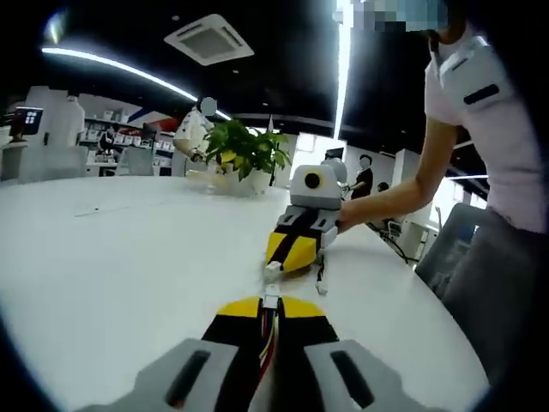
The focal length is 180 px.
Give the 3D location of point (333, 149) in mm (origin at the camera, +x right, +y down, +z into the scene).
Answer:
(1104, -1159, 3048)

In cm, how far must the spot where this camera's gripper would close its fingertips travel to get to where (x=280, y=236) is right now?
8.9

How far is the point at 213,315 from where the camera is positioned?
0.112 metres

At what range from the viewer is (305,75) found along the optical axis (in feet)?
8.517

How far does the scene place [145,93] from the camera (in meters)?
3.372

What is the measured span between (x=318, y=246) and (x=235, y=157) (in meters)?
0.519

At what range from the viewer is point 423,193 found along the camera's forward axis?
290 mm

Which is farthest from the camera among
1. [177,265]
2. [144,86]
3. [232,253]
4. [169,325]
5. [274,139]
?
[144,86]

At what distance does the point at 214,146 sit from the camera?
0.698 m

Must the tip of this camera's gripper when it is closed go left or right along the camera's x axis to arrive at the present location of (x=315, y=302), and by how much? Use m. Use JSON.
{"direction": "right", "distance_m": 0.043}

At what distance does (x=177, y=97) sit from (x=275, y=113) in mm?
3036

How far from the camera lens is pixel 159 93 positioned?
362.7 centimetres

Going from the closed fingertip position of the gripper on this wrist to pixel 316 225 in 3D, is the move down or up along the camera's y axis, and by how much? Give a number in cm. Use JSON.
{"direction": "up", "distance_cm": 3.5}

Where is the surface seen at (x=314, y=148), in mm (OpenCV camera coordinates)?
(1328, -2086, 5451)

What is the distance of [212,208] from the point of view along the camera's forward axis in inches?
17.29

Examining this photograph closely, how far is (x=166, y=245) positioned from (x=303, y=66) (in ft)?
11.250

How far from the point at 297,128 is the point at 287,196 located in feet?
16.844

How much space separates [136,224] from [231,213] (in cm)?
23.3

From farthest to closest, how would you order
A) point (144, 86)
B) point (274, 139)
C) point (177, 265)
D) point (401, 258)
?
point (144, 86) → point (274, 139) → point (401, 258) → point (177, 265)

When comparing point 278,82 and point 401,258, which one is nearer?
point 401,258

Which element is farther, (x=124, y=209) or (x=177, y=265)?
(x=124, y=209)

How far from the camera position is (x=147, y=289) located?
112 millimetres

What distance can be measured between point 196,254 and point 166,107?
634.9 centimetres

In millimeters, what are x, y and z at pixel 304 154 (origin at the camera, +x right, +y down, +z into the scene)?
(1004, -1906, 5586)

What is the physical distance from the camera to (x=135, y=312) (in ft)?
0.276

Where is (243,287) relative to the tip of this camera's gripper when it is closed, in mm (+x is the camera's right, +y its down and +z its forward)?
(-25, 19, 34)

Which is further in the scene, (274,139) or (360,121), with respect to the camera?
(360,121)
